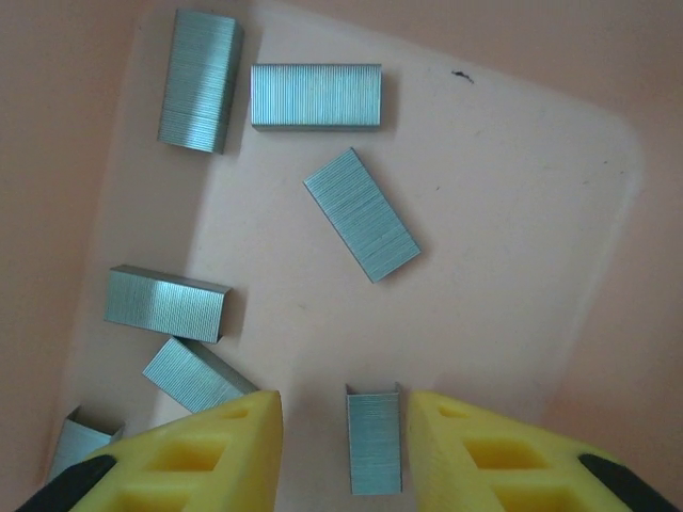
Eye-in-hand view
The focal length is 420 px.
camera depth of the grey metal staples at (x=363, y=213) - 0.088 m
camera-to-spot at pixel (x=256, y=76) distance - 0.084 m
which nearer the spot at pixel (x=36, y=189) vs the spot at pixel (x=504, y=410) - the spot at pixel (x=36, y=189)
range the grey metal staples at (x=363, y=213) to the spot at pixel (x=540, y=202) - 0.040 m
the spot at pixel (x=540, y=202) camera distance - 0.092 m
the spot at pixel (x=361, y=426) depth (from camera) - 0.098 m
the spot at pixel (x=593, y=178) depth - 0.091 m
